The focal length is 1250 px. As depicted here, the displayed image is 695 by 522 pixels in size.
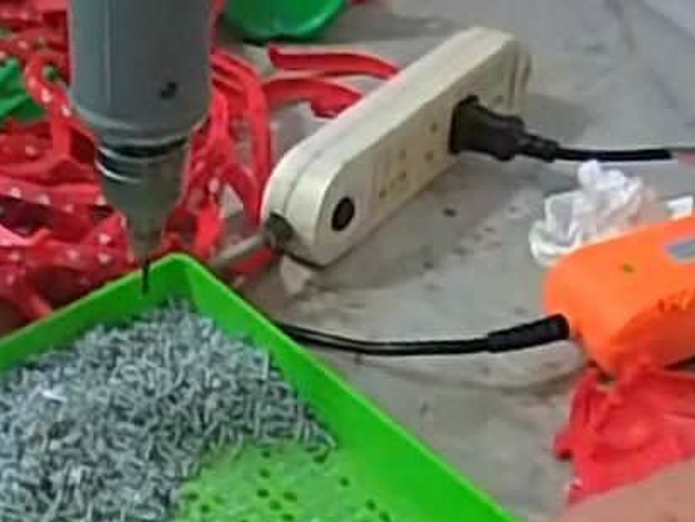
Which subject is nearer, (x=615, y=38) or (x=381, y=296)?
(x=381, y=296)

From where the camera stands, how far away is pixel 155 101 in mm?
291

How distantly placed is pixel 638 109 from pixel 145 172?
45.4 cm

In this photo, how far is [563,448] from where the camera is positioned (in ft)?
1.60

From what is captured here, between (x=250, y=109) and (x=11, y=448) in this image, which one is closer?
(x=11, y=448)

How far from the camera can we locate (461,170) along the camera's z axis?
0.64 m

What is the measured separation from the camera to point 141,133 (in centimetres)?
29.3

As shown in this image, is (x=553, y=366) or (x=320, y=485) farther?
(x=553, y=366)

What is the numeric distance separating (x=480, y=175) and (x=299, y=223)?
11.9 cm

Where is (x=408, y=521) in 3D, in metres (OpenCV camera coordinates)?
(0.021, 0.091, 0.442)

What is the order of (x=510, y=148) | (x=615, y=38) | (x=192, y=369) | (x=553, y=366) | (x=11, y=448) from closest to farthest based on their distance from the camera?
(x=11, y=448)
(x=192, y=369)
(x=553, y=366)
(x=510, y=148)
(x=615, y=38)

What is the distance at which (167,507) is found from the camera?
43.8 cm

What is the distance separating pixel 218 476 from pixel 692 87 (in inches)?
16.20

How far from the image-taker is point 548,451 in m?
0.49

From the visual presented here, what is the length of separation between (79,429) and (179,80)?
0.633 ft

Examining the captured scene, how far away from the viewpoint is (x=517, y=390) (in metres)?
0.52

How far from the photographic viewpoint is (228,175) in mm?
578

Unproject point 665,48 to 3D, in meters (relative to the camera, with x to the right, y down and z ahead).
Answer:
(0.184, -0.124, 0.759)

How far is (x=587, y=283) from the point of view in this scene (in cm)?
52.5

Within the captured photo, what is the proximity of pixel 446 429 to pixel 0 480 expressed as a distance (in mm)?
177

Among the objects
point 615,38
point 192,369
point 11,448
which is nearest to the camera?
point 11,448

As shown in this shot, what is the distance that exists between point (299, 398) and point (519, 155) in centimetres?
20.3

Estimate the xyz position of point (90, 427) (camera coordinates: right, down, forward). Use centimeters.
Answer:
(-9.3, 6.0, 44.5)
